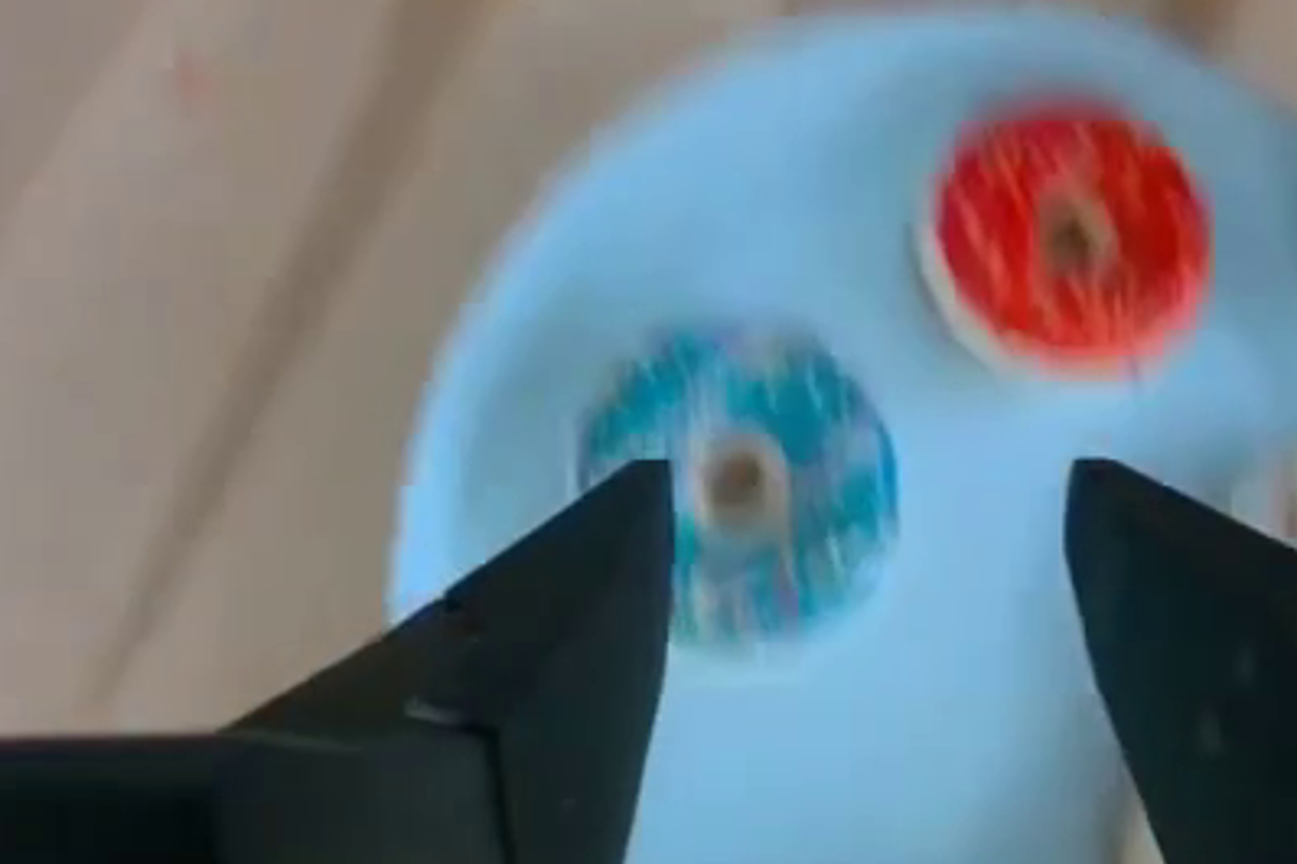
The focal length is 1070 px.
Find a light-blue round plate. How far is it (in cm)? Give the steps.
Location: (881, 767)
Edge pixels: (703, 69), (1116, 787)
Size in the image = √((1116 − 703)² + (787 − 69)²) = 828 px
Real size ≈ 13.3 cm
Depth = focal length × real size ÷ size in the image = 1070 × 13.3 ÷ 828 = 17.2 cm
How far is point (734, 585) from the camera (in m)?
0.152
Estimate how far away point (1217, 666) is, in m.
0.080
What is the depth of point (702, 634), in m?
0.149
